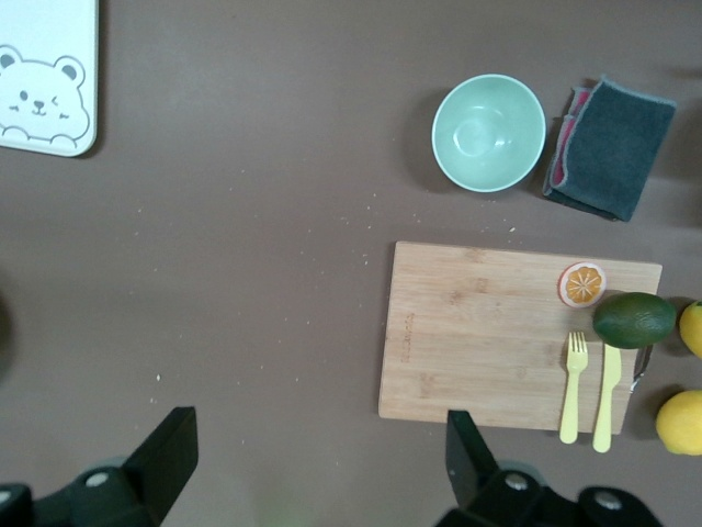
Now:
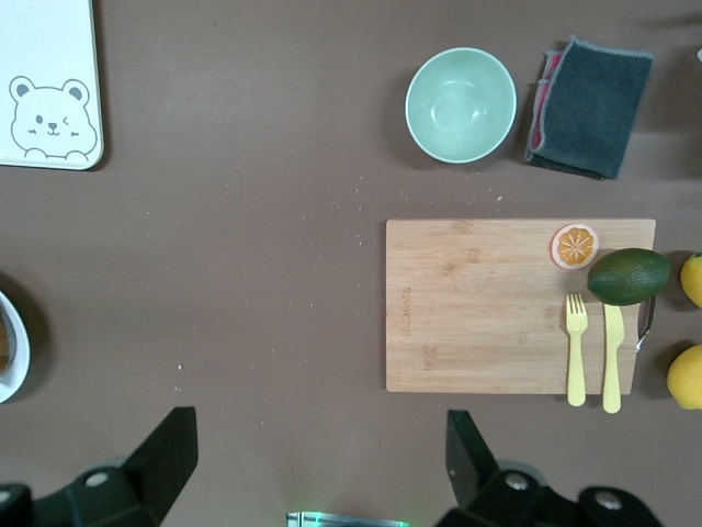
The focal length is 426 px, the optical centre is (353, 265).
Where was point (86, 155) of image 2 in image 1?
[74, 140]
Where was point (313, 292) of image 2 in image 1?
[311, 309]
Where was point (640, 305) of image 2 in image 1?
[639, 348]
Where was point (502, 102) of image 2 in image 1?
[529, 134]
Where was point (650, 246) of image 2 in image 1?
[655, 291]
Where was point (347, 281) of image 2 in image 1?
[348, 301]
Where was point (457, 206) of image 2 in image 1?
[470, 234]
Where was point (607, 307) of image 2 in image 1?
[607, 348]
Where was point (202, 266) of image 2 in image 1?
[194, 272]
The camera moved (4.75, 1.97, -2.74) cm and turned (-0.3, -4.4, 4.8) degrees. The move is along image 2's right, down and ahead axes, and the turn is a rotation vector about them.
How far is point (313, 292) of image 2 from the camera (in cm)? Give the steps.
In image 1: (311, 309)
Lens distortion: small
With the camera's turn undone = (311, 309) rotated by (0.3, 4.4, -4.8) degrees = (348, 309)
Shift in x = 348 - 313 = 35 px
Pixels from centre = 348 - 353 = -5 px
Depth = (focal length * move right - pixels from centre * move ahead) / shift = (426 * 4.75 - (-5) * (-2.74)) / 35 = (2023.5 - 13.7) / 35 = 2009.8 / 35 = 57.4 cm
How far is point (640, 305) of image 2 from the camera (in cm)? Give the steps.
In image 1: (639, 348)
Lens distortion: small
With the camera's turn undone = (639, 348) rotated by (0.3, 4.4, -4.8) degrees = (695, 323)
Shift in x = 695 - 640 = 55 px
Pixels from centre = 695 - 353 = 342 px
Depth = (focal length * move right - pixels from centre * move ahead) / shift = (426 * 4.75 - 342 * (-2.74)) / 55 = (2023.5 - (-937.08)) / 55 = 2960.58 / 55 = 53.8 cm
